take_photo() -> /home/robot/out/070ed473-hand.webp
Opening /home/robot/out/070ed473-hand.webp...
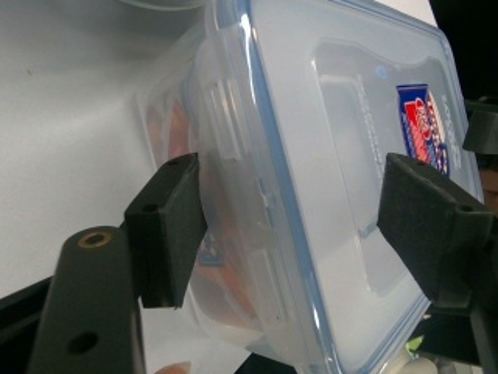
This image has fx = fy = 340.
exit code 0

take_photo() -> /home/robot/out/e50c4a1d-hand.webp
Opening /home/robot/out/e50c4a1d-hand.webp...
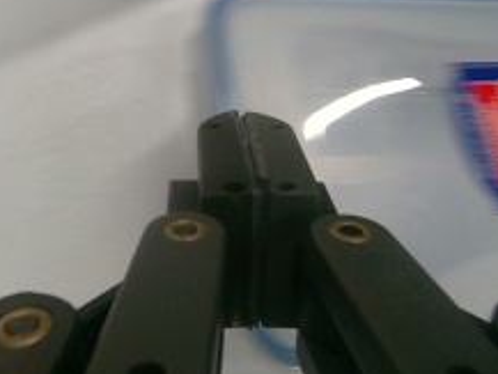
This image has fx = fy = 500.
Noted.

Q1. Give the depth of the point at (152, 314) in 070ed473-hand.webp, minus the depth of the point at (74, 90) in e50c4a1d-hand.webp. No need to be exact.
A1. -0.09 m.

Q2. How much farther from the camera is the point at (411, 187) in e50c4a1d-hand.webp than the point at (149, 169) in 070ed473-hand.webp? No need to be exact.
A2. 0.09 m.

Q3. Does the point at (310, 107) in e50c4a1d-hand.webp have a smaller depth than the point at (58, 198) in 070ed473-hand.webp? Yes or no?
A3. No.

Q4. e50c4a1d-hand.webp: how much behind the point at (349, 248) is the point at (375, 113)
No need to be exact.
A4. 0.15 m.

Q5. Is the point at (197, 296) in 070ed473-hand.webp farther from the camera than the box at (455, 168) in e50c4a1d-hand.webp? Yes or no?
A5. No.

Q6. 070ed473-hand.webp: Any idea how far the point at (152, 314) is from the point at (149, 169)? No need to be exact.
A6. 0.05 m.

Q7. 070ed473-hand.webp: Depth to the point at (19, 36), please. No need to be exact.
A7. 0.11 m.

